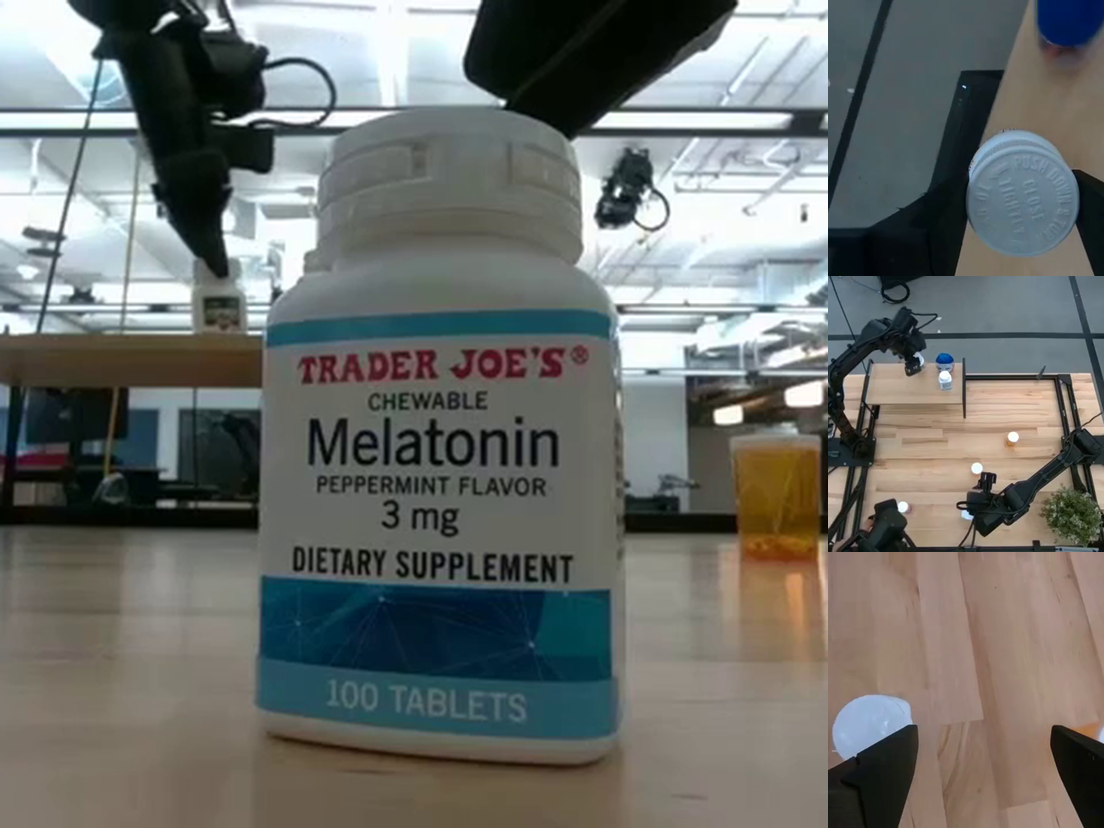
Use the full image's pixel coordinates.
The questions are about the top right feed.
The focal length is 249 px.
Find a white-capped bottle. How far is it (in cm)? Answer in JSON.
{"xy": [1021, 203], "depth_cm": 9.4}
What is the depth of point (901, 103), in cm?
129.0
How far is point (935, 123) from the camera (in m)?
1.252
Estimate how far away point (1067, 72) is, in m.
0.182
